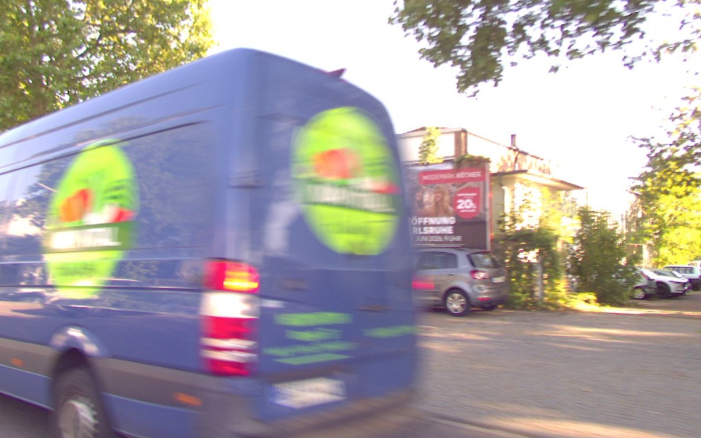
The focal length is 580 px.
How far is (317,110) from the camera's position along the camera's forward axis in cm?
263

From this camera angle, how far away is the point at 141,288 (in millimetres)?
3172

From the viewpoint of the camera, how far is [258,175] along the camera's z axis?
9.21ft

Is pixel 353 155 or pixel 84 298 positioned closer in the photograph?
pixel 353 155

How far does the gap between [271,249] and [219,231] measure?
447 mm

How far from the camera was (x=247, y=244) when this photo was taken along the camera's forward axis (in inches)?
107

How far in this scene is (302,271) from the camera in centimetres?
255

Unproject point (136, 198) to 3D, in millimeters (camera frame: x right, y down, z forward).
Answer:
(-1279, -123, 3401)

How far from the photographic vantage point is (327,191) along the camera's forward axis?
2.48 meters

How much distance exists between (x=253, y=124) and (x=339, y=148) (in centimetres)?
60

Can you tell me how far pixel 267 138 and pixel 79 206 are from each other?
5.88 feet

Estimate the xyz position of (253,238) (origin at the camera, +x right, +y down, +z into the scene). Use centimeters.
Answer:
(-46, 9, 272)

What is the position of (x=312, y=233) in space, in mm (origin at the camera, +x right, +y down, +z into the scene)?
(-162, 61, 2471)

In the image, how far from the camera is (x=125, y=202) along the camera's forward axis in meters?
3.49

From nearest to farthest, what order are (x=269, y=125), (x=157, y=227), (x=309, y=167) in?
(x=309, y=167) < (x=269, y=125) < (x=157, y=227)

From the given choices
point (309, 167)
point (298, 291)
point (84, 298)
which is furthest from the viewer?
point (84, 298)

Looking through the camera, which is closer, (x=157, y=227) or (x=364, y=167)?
(x=364, y=167)

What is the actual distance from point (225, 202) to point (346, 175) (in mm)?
768

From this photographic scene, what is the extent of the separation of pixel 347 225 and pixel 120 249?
1721 mm

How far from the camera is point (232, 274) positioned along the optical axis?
2755 mm

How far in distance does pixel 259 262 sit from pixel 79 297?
63.9 inches

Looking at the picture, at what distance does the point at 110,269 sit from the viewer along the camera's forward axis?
345 cm

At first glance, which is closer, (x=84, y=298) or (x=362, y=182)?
(x=362, y=182)
